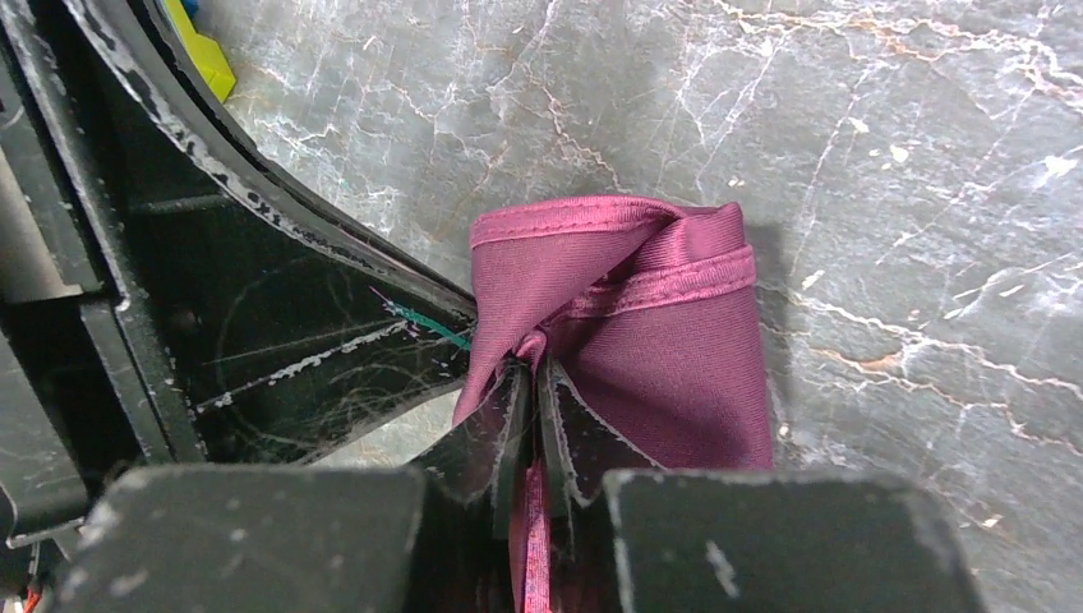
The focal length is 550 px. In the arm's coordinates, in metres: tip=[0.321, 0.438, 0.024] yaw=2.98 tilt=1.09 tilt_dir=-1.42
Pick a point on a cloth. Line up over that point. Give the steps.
Cloth: pixel (614, 277)
Going straight down, the gripper lands at: (532, 370)
Gap right in the picture ≈ 0.029 m
Gap up in the picture ≈ 0.021 m
Picture right, in the arm's axes = (cos(yaw), sin(yaw)) = (cos(2.98), sin(2.98)) = (-0.987, 0.161)
Picture up, in the arm's axes = (-sin(yaw), cos(yaw)) = (-0.161, -0.987)
Move = gap right × picture right + gap up × picture up = 0.029 × (-0.987, 0.161) + 0.021 × (-0.161, -0.987) = (-0.032, -0.016) m
Goal = tip + move = (0.321, 0.438) + (-0.032, -0.016) = (0.289, 0.422) m
Distance to move = √((-0.032)² + (-0.016)²) = 0.036 m
Lined up to begin with (within 0.02 m)? 0.036 ≥ 0.02, so no
